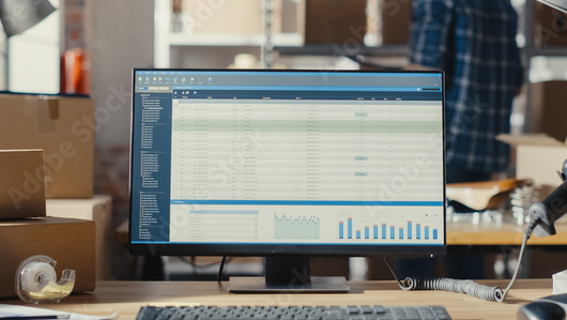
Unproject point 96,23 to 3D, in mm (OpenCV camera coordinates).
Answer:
(-1056, -776, 4795)

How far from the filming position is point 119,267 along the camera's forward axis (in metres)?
4.45

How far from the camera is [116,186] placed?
15.5 feet

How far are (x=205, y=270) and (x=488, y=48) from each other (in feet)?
6.26

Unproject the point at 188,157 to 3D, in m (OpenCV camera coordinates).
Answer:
(-0.17, 0.00, 1.50)

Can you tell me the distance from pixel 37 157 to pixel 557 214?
90 cm

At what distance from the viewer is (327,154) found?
1.49 meters

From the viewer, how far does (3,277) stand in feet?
4.66

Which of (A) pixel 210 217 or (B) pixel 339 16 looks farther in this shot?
(B) pixel 339 16

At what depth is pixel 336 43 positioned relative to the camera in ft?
11.7

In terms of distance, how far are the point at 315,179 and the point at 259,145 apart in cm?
12

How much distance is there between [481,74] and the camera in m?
3.03

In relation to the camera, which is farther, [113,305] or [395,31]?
[395,31]

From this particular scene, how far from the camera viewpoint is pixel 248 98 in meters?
1.50

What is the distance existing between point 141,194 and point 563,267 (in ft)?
5.98

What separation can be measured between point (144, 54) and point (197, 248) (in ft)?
11.4

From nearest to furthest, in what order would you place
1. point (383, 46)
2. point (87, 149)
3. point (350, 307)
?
1. point (350, 307)
2. point (87, 149)
3. point (383, 46)

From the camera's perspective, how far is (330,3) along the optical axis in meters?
3.57

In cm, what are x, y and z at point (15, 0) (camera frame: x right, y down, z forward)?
(-74, -44, 234)

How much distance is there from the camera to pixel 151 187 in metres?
1.49

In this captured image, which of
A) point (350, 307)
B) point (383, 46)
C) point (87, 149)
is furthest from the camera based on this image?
point (383, 46)

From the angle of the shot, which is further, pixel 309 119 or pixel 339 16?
pixel 339 16

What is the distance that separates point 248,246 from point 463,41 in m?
1.75
